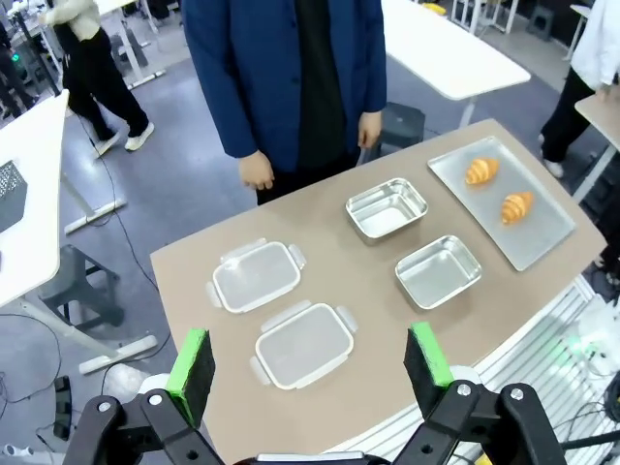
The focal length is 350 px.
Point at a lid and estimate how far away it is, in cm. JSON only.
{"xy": [311, 343], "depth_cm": 71.5}
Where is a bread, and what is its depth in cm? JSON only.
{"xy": [517, 203], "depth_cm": 83.2}
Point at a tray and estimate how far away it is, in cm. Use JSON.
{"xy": [528, 239], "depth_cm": 82.5}
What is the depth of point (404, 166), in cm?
96.8
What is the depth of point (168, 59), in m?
3.115
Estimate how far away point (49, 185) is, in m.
1.021
